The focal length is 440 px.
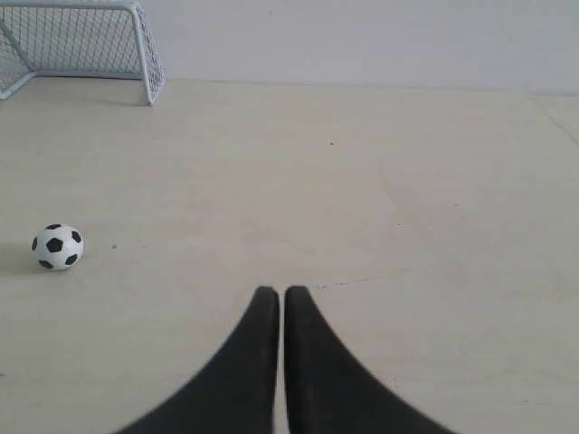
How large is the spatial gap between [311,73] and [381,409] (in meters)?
0.616

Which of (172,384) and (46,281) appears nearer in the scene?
(172,384)

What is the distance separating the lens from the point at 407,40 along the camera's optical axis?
0.610m

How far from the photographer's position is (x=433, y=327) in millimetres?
322

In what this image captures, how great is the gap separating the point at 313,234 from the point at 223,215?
8.6cm

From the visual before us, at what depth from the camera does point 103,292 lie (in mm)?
338

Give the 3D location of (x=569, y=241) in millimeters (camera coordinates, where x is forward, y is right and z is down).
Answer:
(400, 250, 39)

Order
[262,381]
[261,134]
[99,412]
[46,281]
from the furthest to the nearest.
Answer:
[261,134]
[46,281]
[99,412]
[262,381]

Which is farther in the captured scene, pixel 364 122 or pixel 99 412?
pixel 364 122

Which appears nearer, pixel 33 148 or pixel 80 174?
pixel 80 174

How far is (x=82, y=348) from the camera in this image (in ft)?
0.985

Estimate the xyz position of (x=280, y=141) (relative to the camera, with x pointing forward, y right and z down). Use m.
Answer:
(0.528, -0.009, -0.067)

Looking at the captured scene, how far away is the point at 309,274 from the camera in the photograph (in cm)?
35.9

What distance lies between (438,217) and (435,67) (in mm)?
301

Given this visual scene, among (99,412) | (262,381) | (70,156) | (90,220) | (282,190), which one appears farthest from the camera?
(70,156)

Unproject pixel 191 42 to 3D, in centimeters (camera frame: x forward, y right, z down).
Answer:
(61.9, -13.4, -21.6)

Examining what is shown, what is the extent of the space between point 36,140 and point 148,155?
0.438ft

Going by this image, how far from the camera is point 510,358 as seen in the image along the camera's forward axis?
30.3 centimetres

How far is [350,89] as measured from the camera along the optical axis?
25.89 inches

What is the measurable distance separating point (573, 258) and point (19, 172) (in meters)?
0.527

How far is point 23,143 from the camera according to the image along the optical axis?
503 mm

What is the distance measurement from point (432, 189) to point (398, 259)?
0.117 metres

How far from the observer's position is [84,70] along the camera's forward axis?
2.123ft
